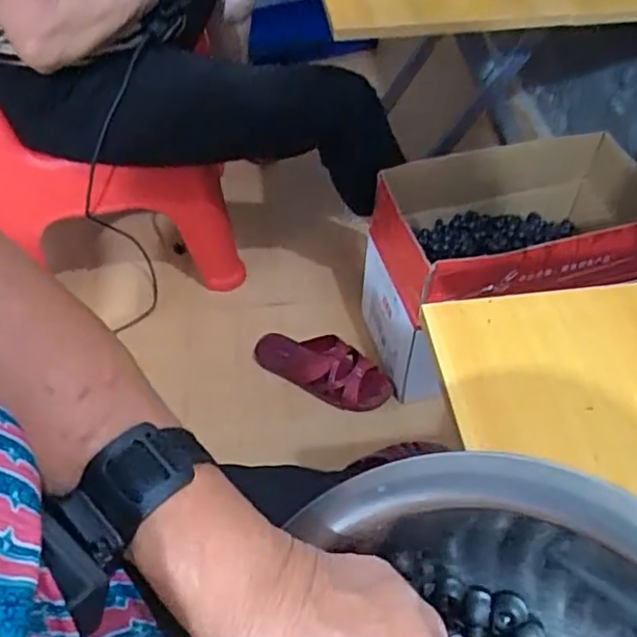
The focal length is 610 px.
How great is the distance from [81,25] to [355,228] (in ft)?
2.162

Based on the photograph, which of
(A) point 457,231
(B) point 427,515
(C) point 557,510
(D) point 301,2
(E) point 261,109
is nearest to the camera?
(C) point 557,510

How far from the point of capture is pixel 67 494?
0.872 feet

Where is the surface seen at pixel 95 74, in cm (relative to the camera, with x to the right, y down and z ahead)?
(-32.3, -35.5, 89.3)

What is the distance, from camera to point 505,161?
927 mm

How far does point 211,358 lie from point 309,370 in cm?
18.1

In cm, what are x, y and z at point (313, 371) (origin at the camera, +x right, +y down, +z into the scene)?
(-0.8, 8.7, 99.6)

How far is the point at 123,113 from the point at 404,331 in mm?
538

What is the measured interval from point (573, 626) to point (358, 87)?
706 millimetres

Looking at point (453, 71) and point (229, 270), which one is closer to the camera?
point (229, 270)

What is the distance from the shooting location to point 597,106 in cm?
129.1

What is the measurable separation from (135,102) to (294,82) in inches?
10.13

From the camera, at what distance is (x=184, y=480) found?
0.266 m

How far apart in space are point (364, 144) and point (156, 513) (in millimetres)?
736

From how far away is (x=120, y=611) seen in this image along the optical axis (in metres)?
0.273

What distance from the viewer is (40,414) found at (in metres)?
0.263

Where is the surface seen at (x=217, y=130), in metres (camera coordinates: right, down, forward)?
(-0.152, -0.283, 0.922)

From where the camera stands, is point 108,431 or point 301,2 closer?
point 108,431

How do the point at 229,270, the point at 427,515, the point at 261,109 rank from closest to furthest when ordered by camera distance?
the point at 427,515 < the point at 261,109 < the point at 229,270

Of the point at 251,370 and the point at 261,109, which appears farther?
the point at 251,370

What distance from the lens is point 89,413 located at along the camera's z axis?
26.9 centimetres

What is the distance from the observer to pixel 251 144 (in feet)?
3.067

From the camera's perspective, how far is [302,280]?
1091mm
